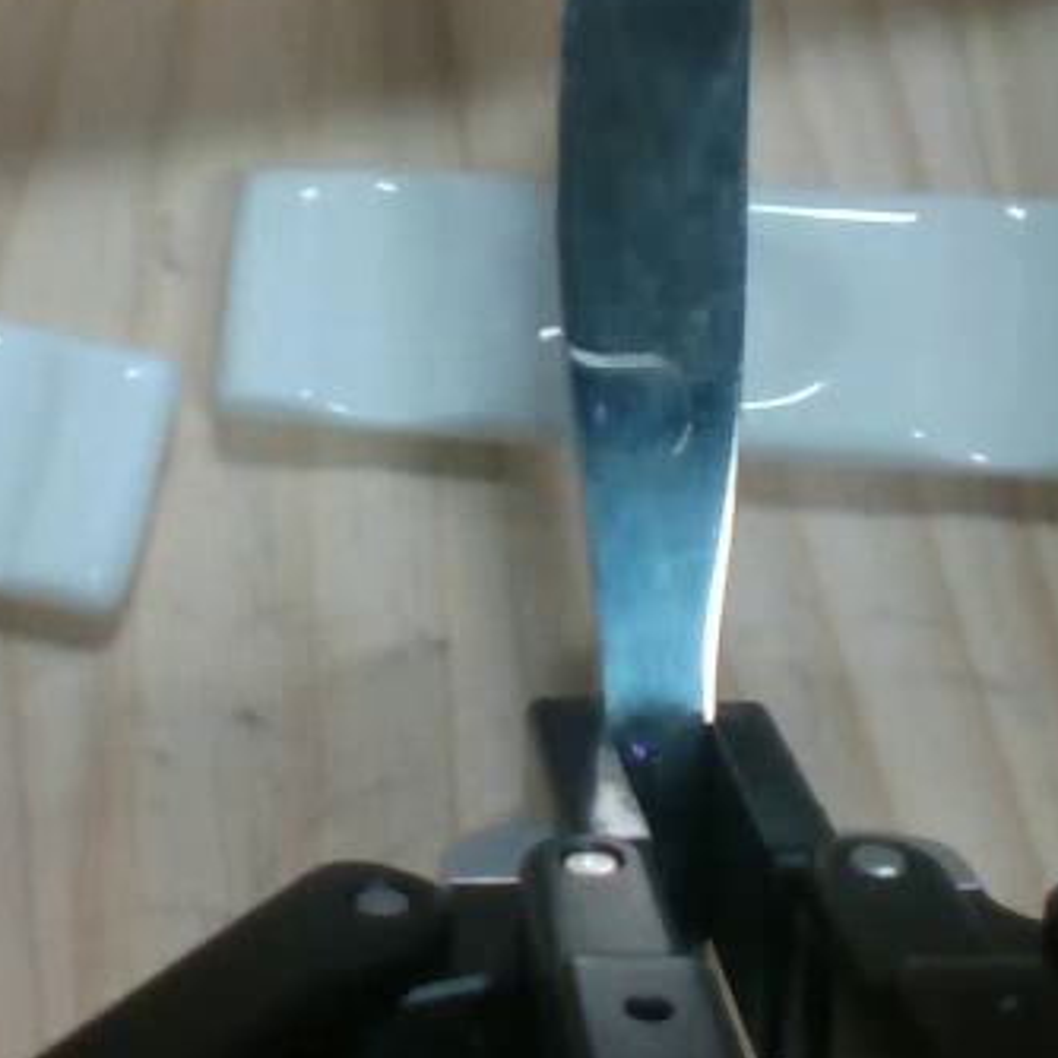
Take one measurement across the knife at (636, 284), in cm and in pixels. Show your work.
True span ≈ 1.7 cm
Opposite edges: (561, 283), (745, 287)
Apparent span = √((745 − 561)² + (287 − 283)²) = 184 px
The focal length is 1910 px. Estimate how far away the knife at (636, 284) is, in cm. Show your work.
Depth = focal length × true span / apparent span = 1910 × 1.7 / 184 = 17.6 cm
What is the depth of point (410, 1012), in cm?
13.0
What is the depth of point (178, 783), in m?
0.235
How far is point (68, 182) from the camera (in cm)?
25.1
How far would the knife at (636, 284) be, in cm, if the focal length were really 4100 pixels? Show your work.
Depth = focal length × true span / apparent span = 4100 × 1.7 / 184 = 37.9 cm
